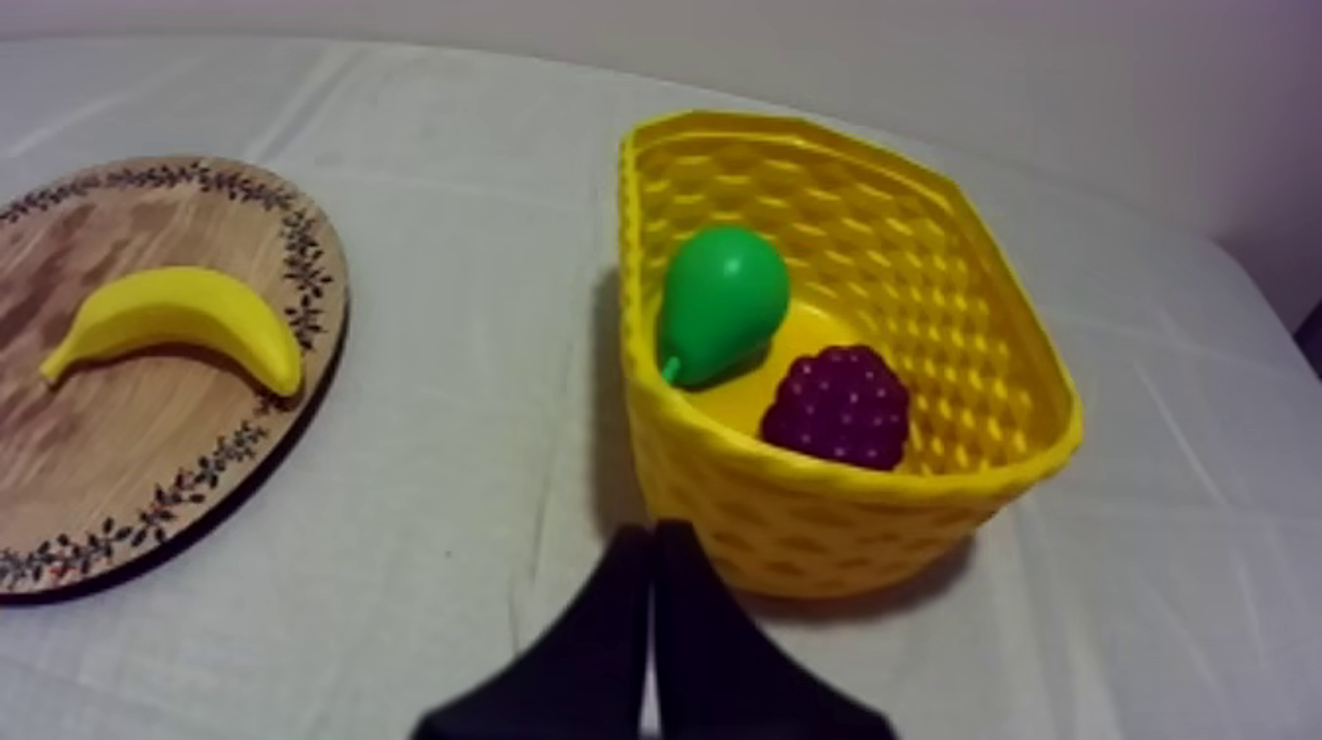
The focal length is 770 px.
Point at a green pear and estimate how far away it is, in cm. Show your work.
Position in the image: (719, 300)
Edges: (708, 386), (738, 228)
Span in the image = sqrt((738 - 708)**2 + (386 - 228)**2) = 161 px
Physical span ~ 7.7 cm
Distance from the camera = focal length * physical span / span in the image = 770 * 7.7 / 161 = 36.8 cm
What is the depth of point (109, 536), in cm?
23.2
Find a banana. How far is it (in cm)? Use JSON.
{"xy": [178, 321], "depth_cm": 29.3}
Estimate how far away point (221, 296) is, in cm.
29.1
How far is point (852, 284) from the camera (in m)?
0.414
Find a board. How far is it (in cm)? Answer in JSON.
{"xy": [119, 473], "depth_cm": 25.5}
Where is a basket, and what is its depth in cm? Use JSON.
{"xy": [866, 532], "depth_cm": 23.9}
